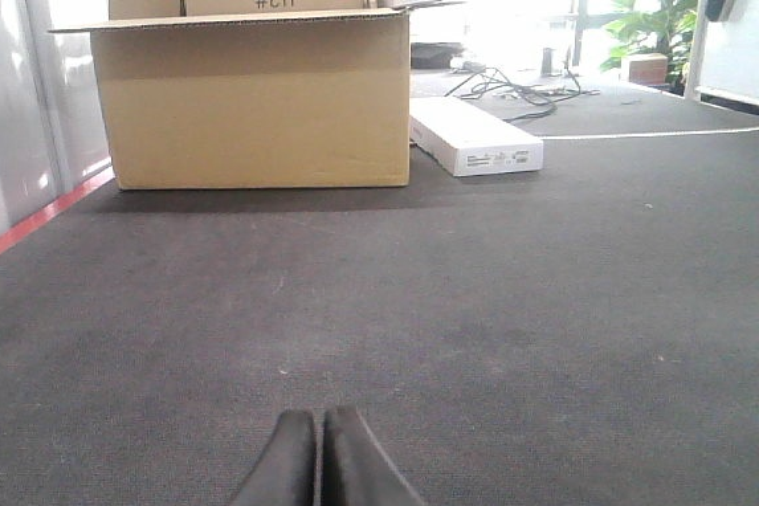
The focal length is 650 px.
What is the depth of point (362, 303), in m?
0.599
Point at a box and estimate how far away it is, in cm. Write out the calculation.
Position in the image: (269, 100)
Opposite edges: (102, 105), (406, 96)
Apparent size = √((406 - 102)² + (105 - 96)²) = 304 px
Real size ≈ 44.5 cm
Depth = focal length × real size / apparent size = 650 × 44.5 / 304 = 95.1 cm
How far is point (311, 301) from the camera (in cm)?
60.8
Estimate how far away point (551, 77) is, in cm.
229.5
